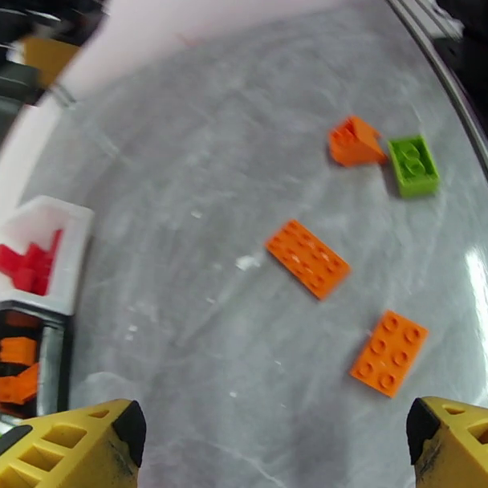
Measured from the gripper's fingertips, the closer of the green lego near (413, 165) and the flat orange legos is the flat orange legos.
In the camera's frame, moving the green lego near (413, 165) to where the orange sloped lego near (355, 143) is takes 4.4 cm to the left, 2.1 cm up and 1.7 cm forward.
